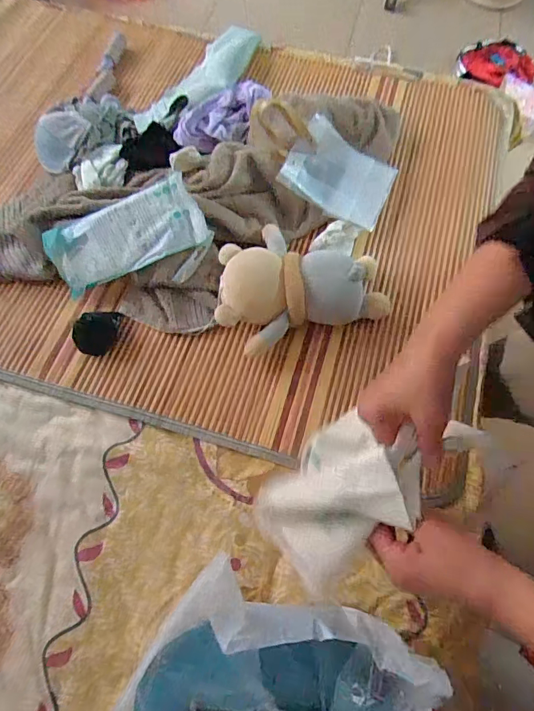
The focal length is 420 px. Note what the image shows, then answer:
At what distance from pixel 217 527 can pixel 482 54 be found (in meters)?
2.155

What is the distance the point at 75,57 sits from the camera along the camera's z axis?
97.3cm

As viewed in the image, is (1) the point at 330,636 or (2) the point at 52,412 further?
(2) the point at 52,412

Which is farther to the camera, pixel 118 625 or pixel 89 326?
pixel 89 326

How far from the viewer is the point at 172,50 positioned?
1.004 m

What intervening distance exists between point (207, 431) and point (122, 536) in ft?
0.602

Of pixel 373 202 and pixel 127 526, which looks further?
pixel 373 202

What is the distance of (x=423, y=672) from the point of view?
42.5 cm

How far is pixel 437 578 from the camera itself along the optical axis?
0.332m

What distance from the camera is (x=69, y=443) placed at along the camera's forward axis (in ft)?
2.055

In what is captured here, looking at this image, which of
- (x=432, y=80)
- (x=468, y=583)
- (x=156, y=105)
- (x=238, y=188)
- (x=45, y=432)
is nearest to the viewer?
(x=468, y=583)

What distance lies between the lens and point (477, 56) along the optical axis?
1763mm

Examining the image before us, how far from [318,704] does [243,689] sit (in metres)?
0.077

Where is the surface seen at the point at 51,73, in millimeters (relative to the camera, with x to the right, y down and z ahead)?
(-490, -642, 956)

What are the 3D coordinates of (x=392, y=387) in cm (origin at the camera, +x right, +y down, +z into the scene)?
(10.4, 2.6, 34.9)

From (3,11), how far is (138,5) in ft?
4.778

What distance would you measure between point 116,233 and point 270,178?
11.32 inches

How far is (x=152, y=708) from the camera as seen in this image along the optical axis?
429mm

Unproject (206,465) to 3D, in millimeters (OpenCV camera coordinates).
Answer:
(-89, 162, 617)

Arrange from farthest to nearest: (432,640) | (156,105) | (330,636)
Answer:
(156,105) → (432,640) → (330,636)

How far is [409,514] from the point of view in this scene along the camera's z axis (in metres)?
0.349

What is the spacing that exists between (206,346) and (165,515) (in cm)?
26.3

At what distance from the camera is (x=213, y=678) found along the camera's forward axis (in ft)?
1.436
